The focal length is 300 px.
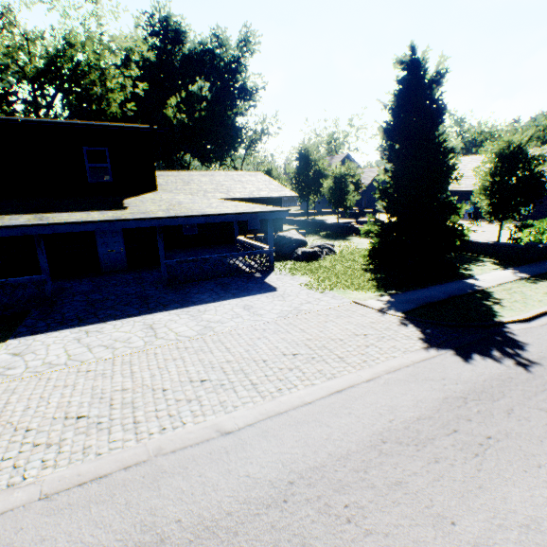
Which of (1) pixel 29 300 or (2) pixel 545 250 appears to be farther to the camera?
(2) pixel 545 250

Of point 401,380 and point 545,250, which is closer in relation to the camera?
point 401,380

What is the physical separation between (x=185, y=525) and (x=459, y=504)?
3.25 m

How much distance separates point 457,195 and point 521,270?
2859cm

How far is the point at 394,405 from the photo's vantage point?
5357 mm

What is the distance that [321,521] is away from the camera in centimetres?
354

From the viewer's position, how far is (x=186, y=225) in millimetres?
36393

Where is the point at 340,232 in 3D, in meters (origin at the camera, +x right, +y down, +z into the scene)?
(6.10, -3.79, 27.65)

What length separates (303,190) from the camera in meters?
33.3

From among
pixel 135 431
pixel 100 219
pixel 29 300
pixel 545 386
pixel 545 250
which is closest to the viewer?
pixel 135 431

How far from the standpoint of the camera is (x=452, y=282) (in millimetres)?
11926

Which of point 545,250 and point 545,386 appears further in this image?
point 545,250

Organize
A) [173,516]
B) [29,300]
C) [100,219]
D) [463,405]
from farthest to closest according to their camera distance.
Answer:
1. [29,300]
2. [100,219]
3. [463,405]
4. [173,516]

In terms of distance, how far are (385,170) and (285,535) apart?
50.4ft

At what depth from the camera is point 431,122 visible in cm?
1395

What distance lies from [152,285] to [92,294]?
2268 millimetres

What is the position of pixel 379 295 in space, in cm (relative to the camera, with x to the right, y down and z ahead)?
(372, 78, 1069)

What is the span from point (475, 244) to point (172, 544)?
62.6 feet

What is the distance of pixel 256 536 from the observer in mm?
3415

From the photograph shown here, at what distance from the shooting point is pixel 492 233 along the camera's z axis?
2487 cm

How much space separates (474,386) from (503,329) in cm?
326

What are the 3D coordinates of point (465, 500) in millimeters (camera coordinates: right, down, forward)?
(2328, 2751, 3727)

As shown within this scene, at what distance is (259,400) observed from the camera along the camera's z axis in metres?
5.55
